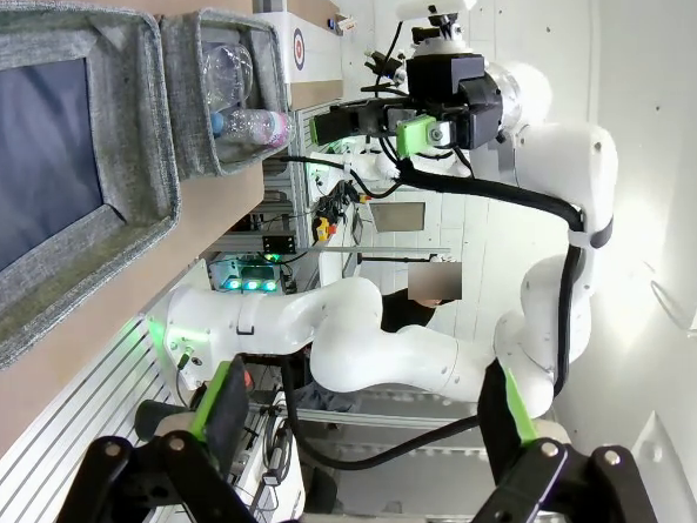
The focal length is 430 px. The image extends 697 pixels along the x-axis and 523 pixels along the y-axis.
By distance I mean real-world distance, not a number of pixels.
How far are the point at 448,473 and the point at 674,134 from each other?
2609mm

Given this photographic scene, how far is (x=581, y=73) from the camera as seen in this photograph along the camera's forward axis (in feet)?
8.72

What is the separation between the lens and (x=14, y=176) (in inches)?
12.27

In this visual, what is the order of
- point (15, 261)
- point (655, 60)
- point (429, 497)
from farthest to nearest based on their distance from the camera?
point (429, 497) > point (655, 60) > point (15, 261)

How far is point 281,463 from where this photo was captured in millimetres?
1027

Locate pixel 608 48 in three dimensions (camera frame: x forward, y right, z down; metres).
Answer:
(2.383, 1.862, -1.514)

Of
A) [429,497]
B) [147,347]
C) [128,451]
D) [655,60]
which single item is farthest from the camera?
[429,497]

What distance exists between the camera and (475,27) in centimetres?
268.3

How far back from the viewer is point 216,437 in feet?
0.35

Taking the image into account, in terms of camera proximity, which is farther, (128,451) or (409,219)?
(409,219)

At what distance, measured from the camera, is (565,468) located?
0.300 feet

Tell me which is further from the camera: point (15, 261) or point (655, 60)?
point (655, 60)

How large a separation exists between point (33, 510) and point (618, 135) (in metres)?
3.23

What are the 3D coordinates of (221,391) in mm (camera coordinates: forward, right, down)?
(119, -38, 39)

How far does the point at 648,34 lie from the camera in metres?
1.85

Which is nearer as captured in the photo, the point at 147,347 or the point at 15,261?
the point at 15,261

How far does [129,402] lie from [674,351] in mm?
2369

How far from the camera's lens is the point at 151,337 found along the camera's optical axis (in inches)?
27.50

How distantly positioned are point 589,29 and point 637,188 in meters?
1.33

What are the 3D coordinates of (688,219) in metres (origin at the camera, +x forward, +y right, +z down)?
(1.673, 1.725, -0.221)

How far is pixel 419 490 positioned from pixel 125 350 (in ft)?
8.58

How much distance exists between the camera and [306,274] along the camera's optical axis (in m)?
1.70

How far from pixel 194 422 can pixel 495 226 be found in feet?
10.68
